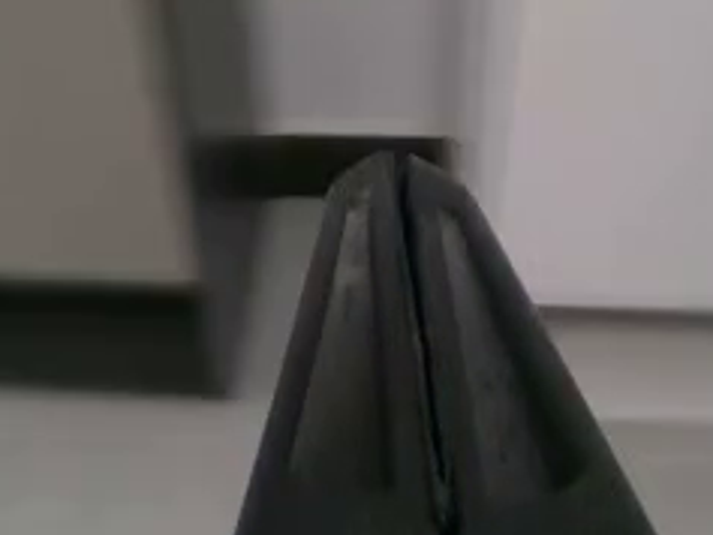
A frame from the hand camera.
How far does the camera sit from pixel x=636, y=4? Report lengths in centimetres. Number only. 48.6
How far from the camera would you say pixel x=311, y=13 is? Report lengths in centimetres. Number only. 77.5
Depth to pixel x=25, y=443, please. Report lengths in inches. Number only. 27.8
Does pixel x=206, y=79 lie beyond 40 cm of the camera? yes
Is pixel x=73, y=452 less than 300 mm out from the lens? no
